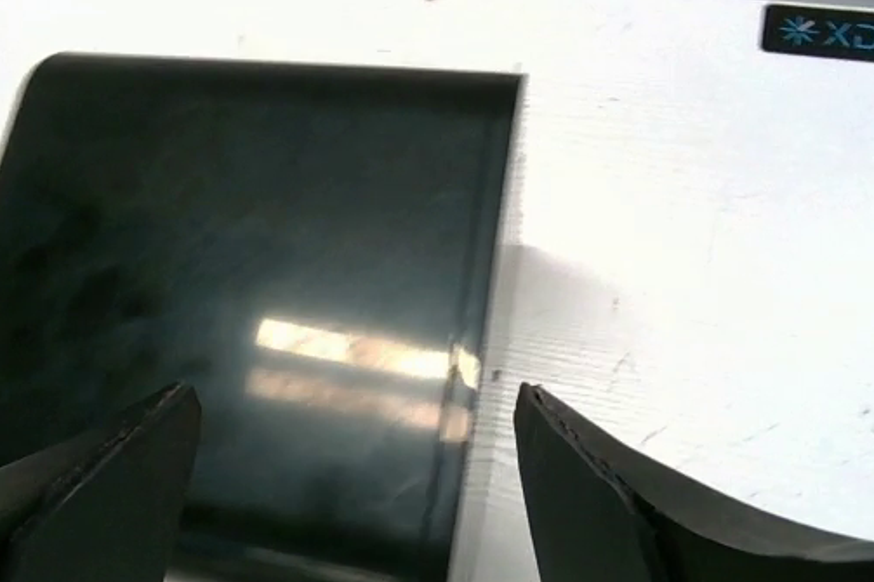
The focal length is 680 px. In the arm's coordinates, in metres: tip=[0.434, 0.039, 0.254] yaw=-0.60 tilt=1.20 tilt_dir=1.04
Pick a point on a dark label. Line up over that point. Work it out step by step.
Dark label: pixel (854, 32)
Going straight down, the gripper lands at: (395, 437)
Offset right in the image ≈ 0.248 m
Offset up in the image ≈ 0.259 m
Image right, in the arm's axes = (cos(yaw), sin(yaw)) = (cos(-0.60), sin(-0.60)) = (0.825, -0.565)
Image up, in the arm's axes = (-sin(yaw), cos(yaw)) = (0.565, 0.825)
Move = offset right · image right + offset up · image up = 0.248 · (0.825, -0.565) + 0.259 · (0.565, 0.825) = (0.351, 0.074) m
Target = tip + move = (0.434, 0.039) + (0.351, 0.074) = (0.785, 0.113) m
Length of the move = √(0.351² + 0.074²) = 0.359 m
Lined up to begin with (within 0.02 m)? 0.359 ≥ 0.02, so no
